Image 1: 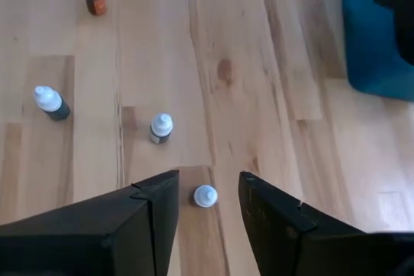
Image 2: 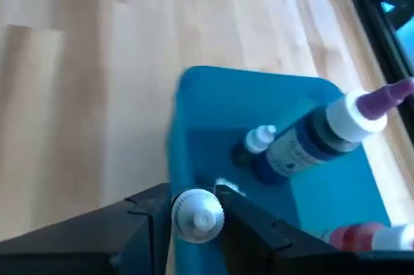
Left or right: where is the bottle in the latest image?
right
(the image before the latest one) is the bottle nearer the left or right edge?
left
